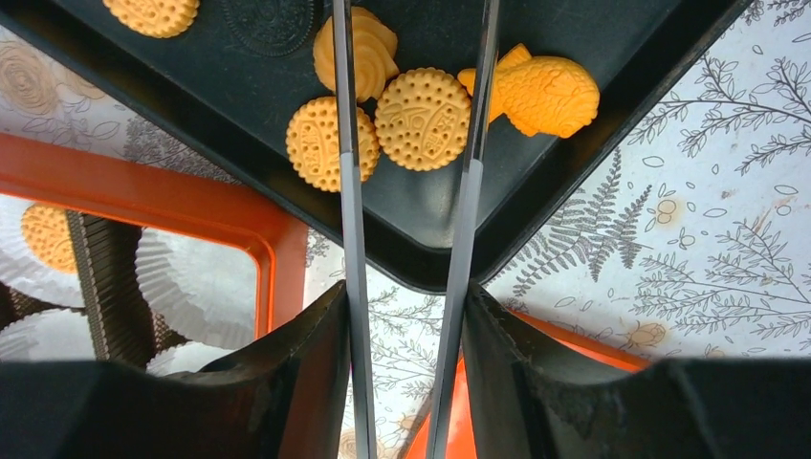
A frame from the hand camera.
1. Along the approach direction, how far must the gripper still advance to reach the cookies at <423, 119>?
about 3.5 inches
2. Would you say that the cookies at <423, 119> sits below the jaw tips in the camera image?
no
